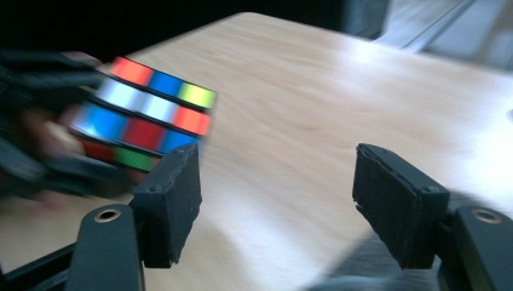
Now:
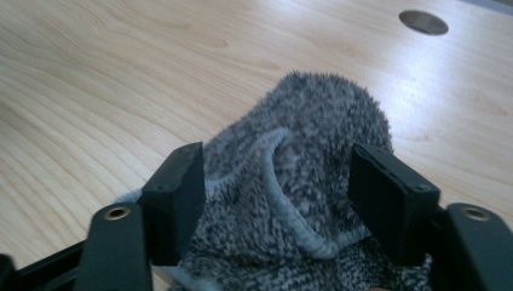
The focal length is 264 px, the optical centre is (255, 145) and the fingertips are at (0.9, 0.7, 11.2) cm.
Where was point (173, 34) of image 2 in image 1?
[307, 136]
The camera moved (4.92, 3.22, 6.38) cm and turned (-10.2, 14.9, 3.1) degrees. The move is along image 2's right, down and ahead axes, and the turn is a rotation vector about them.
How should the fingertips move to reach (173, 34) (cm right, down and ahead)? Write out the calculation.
In image 1: (307, 136)
Lens distortion: small
Corrected for the turn = (307, 136) rotated by (10.2, -14.9, -3.1) degrees = (236, 87)
Shift in x = 236 - 173 = 63 px
Pixels from centre = 236 - 255 = -19 px
Depth = (focal length * move right - pixels from centre * move ahead) / shift = (264 * 4.92 - (-19) * 6.38) / 63 = (1298.88 - (-121.22)) / 63 = 1420.1 / 63 = 22.5 cm
Right of the camera = (x - centre x) * depth / focal length = (173 - 255) * 22.5 / 264 = -7.0 cm
Down from the camera = (y - centre y) * depth / focal length = (34 - 145) * 22.5 / 264 = -9.5 cm
From the fingertips = (right, down, depth) - fingertips = (-7.0, -9.5, 22.5) - (0.9, 0.7, 11.2) = (-7.9, -10.2, 11.3) cm
Would the fingertips close on that exact spot? no
